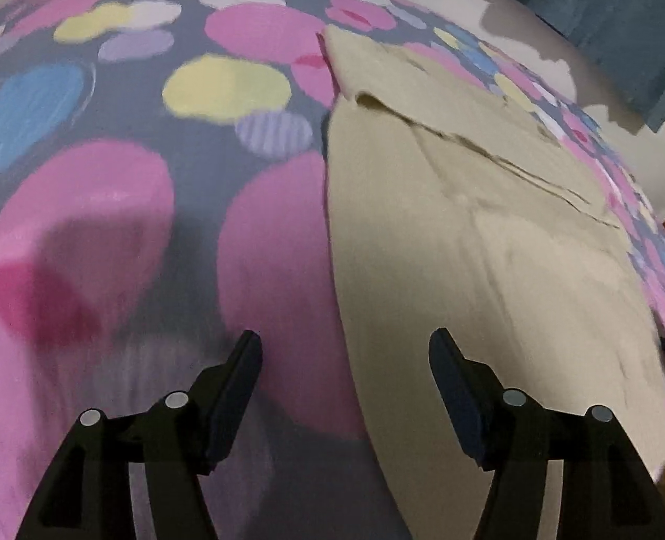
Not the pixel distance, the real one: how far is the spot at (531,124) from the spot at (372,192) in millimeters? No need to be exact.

Around 421 mm.

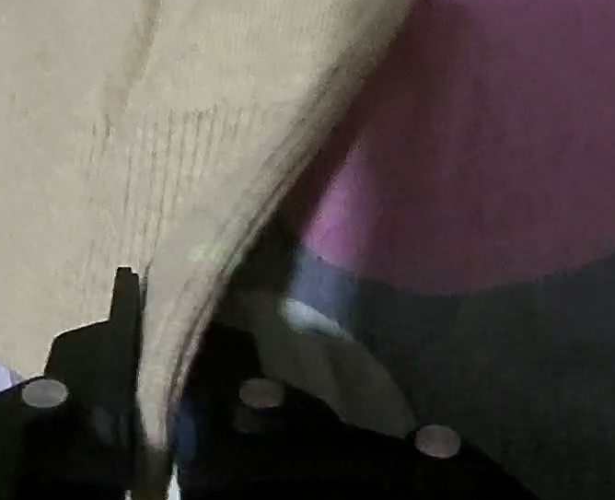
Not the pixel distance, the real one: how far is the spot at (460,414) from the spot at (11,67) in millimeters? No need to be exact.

Around 223 mm.

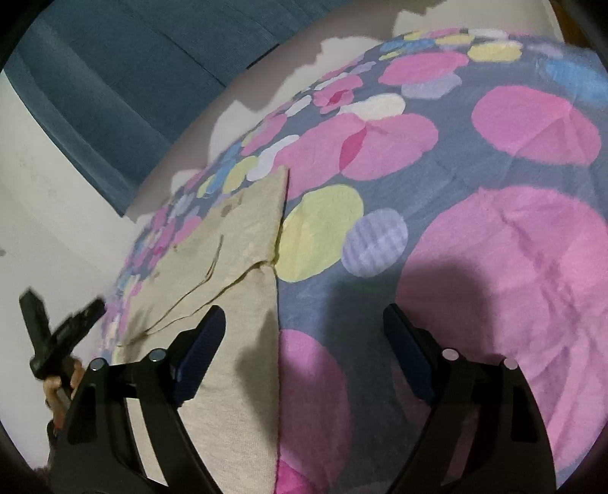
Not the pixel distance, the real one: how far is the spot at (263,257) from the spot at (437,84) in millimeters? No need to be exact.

Around 304 mm.

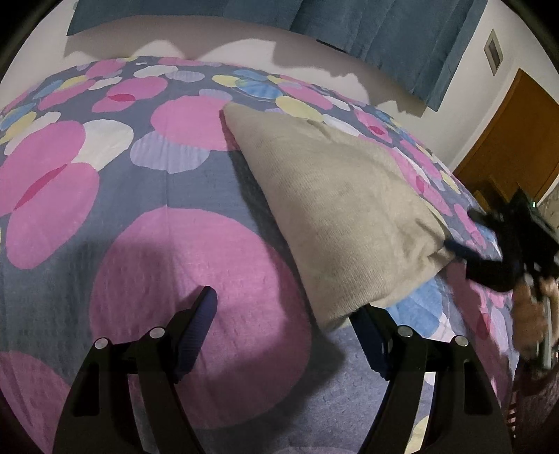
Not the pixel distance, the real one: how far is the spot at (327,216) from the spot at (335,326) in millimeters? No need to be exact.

Around 64 mm.

